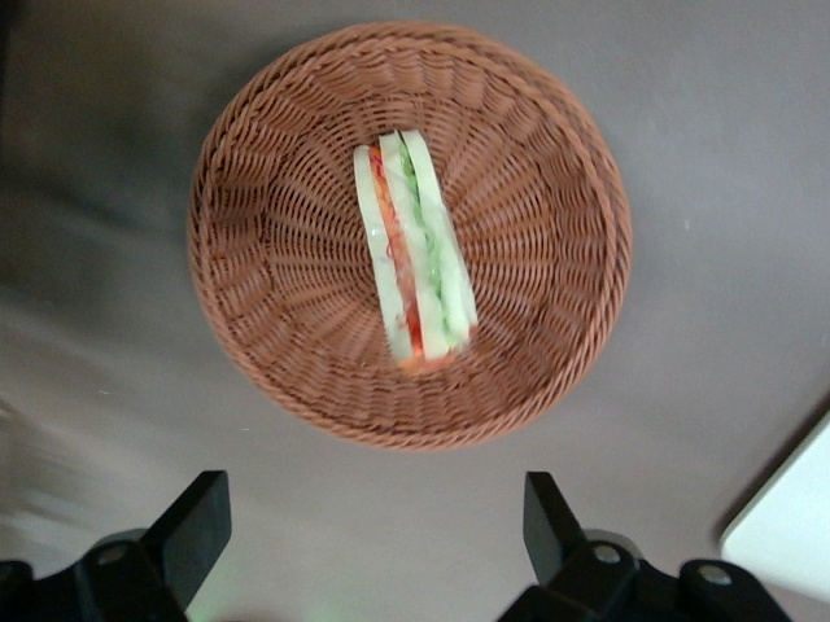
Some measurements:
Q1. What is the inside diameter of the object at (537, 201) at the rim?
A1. 11 inches

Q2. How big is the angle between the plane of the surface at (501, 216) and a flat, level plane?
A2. 9 deg

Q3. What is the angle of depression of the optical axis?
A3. 65 deg

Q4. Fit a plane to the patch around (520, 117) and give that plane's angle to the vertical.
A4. 30 deg

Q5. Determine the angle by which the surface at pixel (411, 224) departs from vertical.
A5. 45 deg

